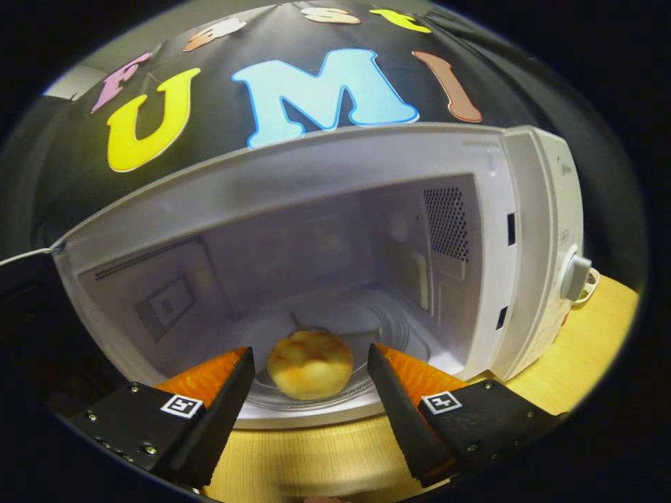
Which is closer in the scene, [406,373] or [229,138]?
[406,373]

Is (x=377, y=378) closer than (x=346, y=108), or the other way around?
(x=377, y=378)

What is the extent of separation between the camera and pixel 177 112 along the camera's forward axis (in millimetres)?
336

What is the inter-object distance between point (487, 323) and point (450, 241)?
78 mm

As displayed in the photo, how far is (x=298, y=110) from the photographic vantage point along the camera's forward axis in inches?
14.46

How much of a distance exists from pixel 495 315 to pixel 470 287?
0.034m

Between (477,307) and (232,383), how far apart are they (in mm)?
163

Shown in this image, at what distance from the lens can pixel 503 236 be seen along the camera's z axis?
0.117 metres

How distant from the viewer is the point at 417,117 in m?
0.383

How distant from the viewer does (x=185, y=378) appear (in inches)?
3.16

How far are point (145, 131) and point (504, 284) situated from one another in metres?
0.701

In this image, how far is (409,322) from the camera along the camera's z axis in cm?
23.1

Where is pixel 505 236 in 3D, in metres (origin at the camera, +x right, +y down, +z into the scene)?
(0.110, -0.012, 0.117)

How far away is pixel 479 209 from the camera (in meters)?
0.116

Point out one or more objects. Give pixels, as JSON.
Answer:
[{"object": "wooden table", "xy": [585, 363]}, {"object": "golden bread roll", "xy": [309, 365]}, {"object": "glass turntable", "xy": [389, 328]}, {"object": "white microwave", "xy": [529, 231]}, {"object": "round knob", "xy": [574, 276]}]

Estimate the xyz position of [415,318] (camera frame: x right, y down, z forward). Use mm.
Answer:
(90, 83, 233)

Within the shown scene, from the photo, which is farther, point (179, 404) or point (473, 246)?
point (473, 246)

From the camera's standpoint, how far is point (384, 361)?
11.6 cm
